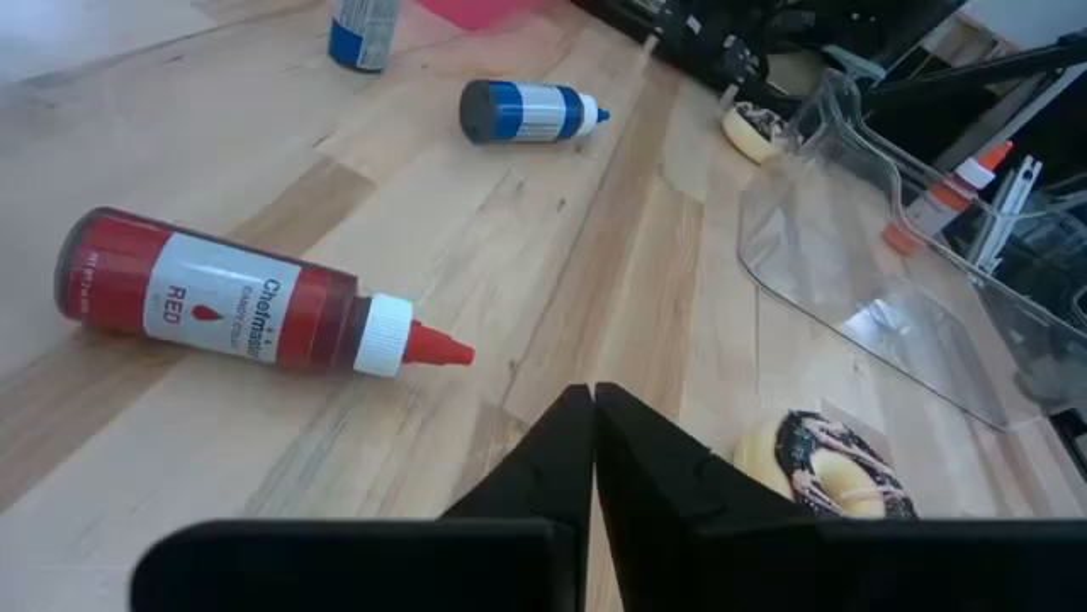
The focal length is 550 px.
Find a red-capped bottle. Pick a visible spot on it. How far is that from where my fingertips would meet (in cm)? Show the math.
Where the fingertips would meet: pixel (598, 408), depth ≈ 11.0 cm
Red-capped bottle: pixel (160, 281), depth ≈ 15.4 cm
Forward = object depth − fingertip depth = 15.4 − 11.0 = 4.4 cm
Right of the fingertips ≈ -11.9 cm
Down from the fingertips ≈ -2.8 cm
Total distance = √(forward² + right² + down²) = √(4.4² + (-11.9)² + (-2.8)²) = 13.0 cm
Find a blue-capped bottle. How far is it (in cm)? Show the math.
Position in the image: (512, 111)
Opposite edges: (535, 84), (535, 140)
Apparent span = 140 − 84 = 56 px
Real span ≈ 3.3 cm
Distance from the camera = focal length × real span / apparent span = 550 × 3.3 / 56 = 32.4 cm
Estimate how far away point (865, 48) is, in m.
0.58
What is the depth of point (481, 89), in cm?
31.8
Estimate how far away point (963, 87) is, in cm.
57.4
